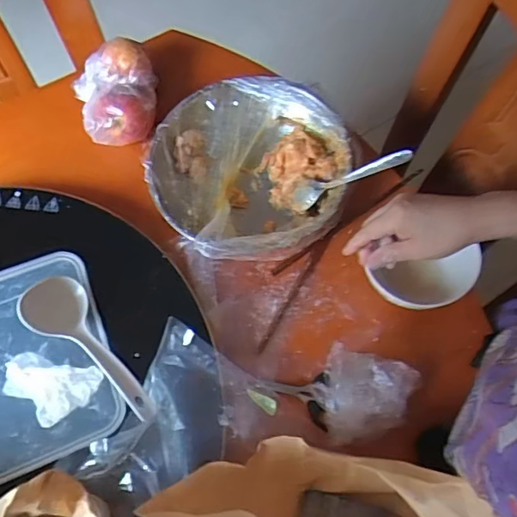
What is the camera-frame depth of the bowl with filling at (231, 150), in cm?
69.1
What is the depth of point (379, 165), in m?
0.64
